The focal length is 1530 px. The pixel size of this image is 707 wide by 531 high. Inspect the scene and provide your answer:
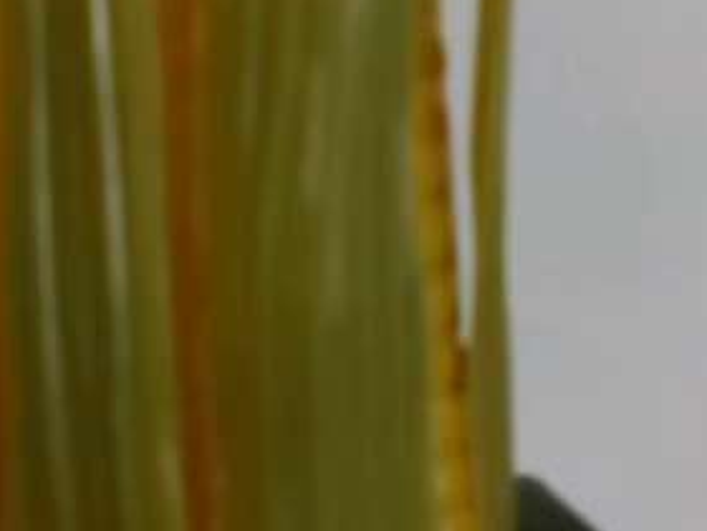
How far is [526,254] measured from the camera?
25.4cm

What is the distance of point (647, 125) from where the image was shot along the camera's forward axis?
0.918 feet

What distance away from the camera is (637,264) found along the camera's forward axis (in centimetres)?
27.1

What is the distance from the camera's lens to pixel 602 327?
263mm

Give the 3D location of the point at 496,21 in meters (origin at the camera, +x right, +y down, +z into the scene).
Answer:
(0.024, -0.041, 0.261)

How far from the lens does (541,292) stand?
0.255 metres

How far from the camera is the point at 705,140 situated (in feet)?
0.950

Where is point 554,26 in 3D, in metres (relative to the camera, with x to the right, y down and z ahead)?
(0.035, -0.042, 0.269)

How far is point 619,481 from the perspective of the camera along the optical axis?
0.852 feet

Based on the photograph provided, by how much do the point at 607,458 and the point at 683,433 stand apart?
0.020 meters

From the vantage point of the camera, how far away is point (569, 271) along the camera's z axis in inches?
10.24

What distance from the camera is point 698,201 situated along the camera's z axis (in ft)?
0.936

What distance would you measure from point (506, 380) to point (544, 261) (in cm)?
2.3

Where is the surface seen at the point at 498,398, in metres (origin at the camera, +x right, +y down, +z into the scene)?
(0.023, 0.021, 0.246)
